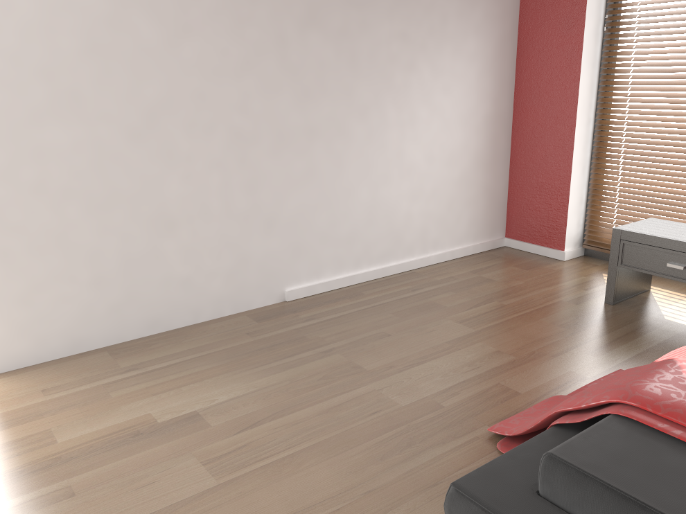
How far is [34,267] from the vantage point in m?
2.63

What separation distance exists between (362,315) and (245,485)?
1.45 meters

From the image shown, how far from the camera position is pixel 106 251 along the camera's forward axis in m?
2.80

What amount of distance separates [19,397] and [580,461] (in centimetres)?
209

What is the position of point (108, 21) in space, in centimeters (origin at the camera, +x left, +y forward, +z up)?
(99, 259, 100)

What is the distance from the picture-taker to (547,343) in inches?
113

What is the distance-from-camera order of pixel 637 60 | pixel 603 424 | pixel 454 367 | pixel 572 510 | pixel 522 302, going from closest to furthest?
pixel 572 510 < pixel 603 424 < pixel 454 367 < pixel 522 302 < pixel 637 60

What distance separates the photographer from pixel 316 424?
2.22 meters

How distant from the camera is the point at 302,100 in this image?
10.6 ft

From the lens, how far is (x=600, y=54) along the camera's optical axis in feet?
12.8

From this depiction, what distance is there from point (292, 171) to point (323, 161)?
212 mm

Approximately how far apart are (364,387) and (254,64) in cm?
167

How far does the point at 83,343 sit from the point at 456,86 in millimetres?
2643

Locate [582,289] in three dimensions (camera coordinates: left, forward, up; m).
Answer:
(-1.40, 3.59, -0.19)

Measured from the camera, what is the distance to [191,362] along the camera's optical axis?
8.93 feet

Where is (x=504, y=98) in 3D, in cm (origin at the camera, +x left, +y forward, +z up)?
(-111, 420, 109)

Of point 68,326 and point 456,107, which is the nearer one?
point 68,326

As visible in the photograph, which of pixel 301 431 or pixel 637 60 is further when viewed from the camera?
pixel 637 60

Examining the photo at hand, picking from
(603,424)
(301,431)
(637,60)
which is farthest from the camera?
(637,60)

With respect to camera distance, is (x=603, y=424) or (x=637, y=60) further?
(x=637, y=60)

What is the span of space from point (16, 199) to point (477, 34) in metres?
2.85

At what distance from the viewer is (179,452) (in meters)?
2.06

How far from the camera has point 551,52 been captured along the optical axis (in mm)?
3960
